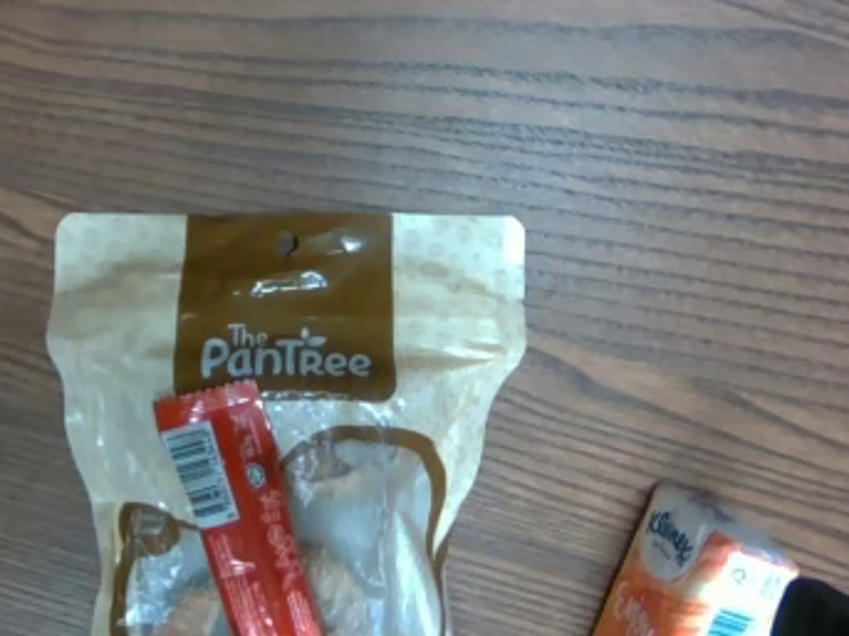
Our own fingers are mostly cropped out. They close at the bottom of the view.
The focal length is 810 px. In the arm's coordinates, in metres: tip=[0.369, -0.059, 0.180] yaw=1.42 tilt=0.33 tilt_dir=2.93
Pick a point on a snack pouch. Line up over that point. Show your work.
Snack pouch: at (357, 310)
Spot straight below the gripper: (316, 382)
Offset right in the image ≈ 0.013 m
Offset up in the image ≈ 0.021 m
Image right, in the arm's axes = (cos(yaw), sin(yaw)) = (cos(1.42), sin(1.42)) = (0.150, 0.989)
Image up, in the arm's axes = (-sin(yaw), cos(yaw)) = (-0.989, 0.150)
Move = offset right * image right + offset up * image up = 0.013 * (0.150, 0.989) + 0.021 * (-0.989, 0.150) = (-0.019, 0.016) m
Target = tip + move = (0.369, -0.059) + (-0.019, 0.016) = (0.350, -0.043) m
Length of the move = sqrt((-0.019)^2 + 0.016^2) = 0.025 m
Lined up before the move (within 0.02 m)? 0.025 >= 0.02, so no
